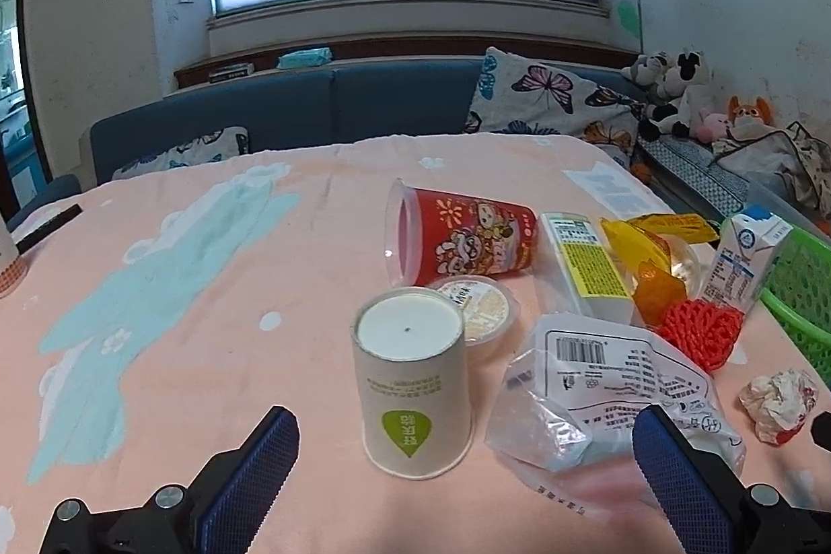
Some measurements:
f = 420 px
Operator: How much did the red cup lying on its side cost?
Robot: The photo doesn't show what the red cup cost, so I can't tell.
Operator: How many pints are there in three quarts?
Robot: Six pints
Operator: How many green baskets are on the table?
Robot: There is one green basket.
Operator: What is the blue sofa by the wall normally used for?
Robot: Sitting or lounging on
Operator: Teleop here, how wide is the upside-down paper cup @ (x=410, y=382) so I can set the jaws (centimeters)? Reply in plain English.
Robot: The physical width of the upside-down paper cup @ (x=410, y=382) comes out to 5.2 centimeters.
